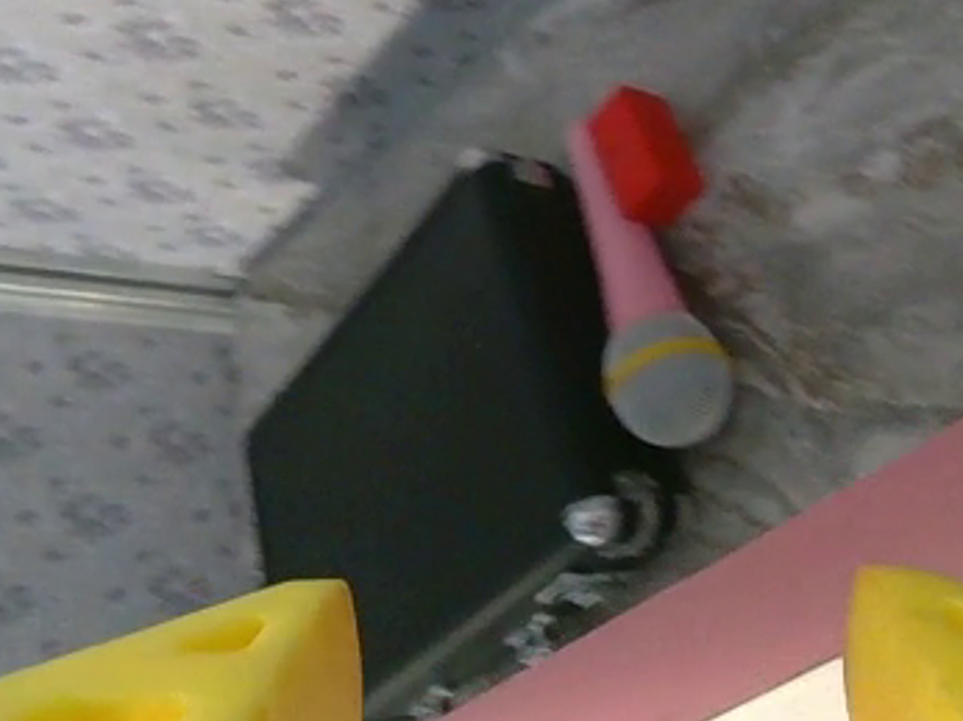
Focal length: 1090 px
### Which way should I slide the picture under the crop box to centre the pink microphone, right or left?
left

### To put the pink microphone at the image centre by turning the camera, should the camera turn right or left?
right

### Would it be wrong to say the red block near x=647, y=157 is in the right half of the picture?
no

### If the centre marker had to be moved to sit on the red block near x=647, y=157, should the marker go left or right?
right

